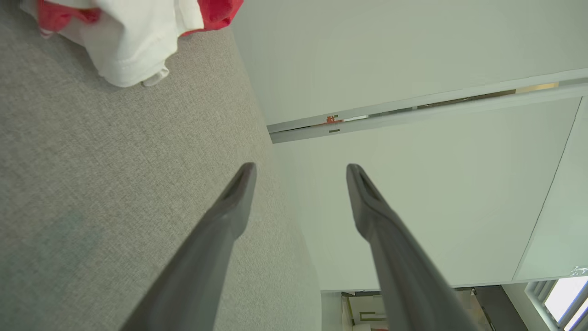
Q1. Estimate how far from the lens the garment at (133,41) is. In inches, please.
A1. ~4.7 inches

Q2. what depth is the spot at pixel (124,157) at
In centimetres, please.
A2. ~14.9 centimetres

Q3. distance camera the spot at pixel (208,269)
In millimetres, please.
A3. ~62 millimetres

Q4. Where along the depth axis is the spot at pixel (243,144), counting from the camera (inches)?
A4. ~12.4 inches

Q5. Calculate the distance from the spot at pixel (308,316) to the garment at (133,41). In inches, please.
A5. ~25.0 inches

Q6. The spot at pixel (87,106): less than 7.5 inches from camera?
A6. Yes

